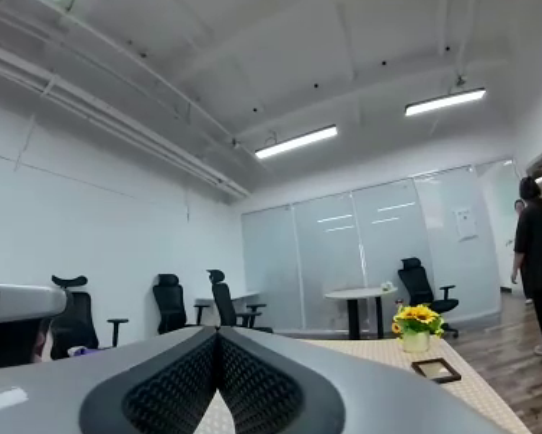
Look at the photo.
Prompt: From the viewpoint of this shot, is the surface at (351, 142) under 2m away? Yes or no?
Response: no

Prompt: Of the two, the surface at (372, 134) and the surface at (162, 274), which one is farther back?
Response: the surface at (372, 134)

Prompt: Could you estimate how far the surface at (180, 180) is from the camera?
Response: ~3.36m

